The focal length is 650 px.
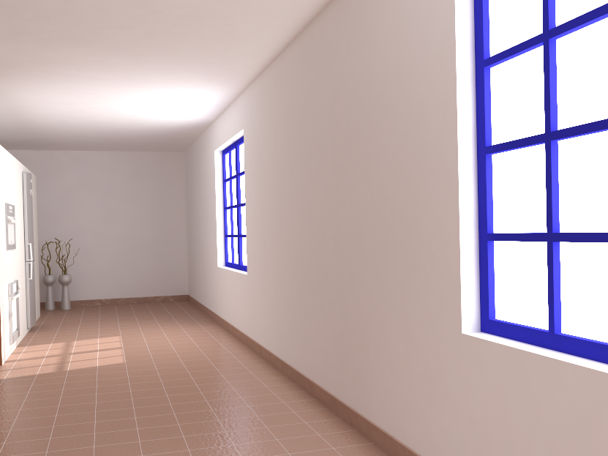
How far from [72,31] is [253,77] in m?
1.81

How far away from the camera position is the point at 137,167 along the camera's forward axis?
10.7 m

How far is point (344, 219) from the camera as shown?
12.4 ft

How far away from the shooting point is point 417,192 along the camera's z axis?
2907 mm

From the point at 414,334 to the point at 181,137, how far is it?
6.95 m

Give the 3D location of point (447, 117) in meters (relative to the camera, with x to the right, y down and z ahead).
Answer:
(0.58, -0.45, 2.65)

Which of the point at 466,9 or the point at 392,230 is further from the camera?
the point at 392,230

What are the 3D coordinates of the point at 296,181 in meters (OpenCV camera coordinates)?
(-0.05, -0.34, 4.69)

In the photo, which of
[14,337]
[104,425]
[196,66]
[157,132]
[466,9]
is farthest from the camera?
[157,132]

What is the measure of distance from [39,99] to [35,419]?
11.9 ft

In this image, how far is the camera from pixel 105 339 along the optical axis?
23.0 ft

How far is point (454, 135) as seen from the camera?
102 inches

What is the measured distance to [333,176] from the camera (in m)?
3.94

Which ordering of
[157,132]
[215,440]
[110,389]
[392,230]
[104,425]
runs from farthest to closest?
[157,132] → [110,389] → [104,425] → [215,440] → [392,230]

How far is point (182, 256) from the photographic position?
35.6 ft

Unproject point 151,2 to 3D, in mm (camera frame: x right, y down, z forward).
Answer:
(-902, -1329, 3842)

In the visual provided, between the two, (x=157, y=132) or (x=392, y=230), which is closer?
(x=392, y=230)

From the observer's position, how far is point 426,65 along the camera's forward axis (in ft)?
9.21

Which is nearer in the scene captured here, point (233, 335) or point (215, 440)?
point (215, 440)

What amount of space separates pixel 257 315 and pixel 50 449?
9.11 feet

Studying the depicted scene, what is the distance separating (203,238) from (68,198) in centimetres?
275

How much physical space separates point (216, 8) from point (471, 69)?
6.43 ft

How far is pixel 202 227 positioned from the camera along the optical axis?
9169 millimetres
